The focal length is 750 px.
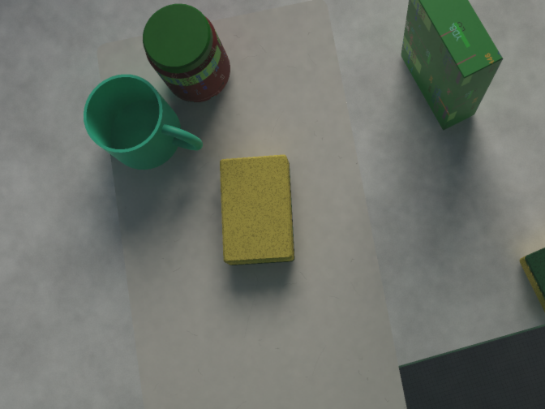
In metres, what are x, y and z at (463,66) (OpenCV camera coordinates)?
(0.159, -0.114, 0.619)

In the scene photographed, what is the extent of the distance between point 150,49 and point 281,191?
0.615ft

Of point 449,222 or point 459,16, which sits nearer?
point 459,16

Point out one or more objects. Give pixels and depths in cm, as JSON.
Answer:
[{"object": "sponge", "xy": [256, 210], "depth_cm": 75.2}, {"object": "box", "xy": [449, 57], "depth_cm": 62.7}, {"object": "mug", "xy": [133, 121], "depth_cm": 81.2}]

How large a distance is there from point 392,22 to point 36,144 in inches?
16.13

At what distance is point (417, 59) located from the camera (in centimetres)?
73.5

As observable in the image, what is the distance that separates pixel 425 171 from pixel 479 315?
0.508ft

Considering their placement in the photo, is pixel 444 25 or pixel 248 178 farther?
pixel 248 178

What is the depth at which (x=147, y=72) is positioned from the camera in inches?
32.45

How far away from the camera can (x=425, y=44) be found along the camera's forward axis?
68.0 centimetres

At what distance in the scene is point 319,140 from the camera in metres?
0.788

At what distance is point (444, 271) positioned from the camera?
2.462ft

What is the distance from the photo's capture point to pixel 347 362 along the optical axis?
746 mm

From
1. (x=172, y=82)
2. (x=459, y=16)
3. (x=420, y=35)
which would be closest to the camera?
(x=459, y=16)

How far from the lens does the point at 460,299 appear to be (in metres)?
0.744

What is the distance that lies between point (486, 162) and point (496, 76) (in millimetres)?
93

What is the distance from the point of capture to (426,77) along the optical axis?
2.413ft

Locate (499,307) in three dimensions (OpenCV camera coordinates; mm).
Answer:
(225, 103, 738)
